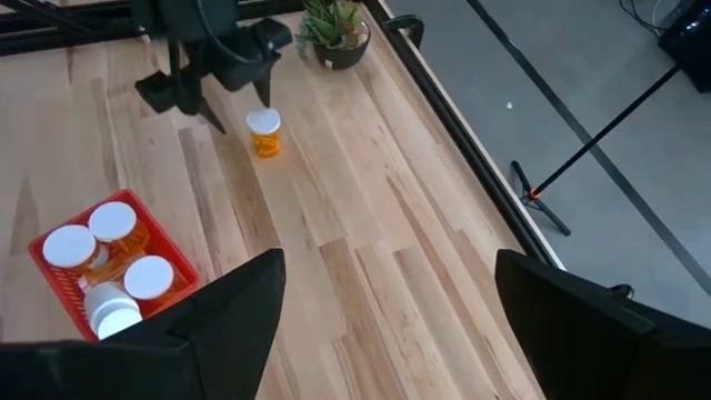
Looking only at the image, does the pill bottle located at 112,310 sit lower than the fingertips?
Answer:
Yes.
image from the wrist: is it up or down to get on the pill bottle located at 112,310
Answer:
Down.
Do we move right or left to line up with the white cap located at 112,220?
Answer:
Left.
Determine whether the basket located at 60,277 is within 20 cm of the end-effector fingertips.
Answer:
No.
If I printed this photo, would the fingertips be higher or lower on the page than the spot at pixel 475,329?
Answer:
Higher.
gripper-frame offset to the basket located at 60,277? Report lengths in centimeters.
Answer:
Left: 32.5 cm, down: 15.0 cm and forward: 22.5 cm.
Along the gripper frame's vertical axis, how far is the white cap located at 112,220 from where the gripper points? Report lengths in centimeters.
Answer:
Down: 9.3 cm.
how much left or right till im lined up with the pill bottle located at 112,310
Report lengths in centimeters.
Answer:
Left: 24.4 cm.
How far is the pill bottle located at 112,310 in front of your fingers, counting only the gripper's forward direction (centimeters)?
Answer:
18.2 cm.
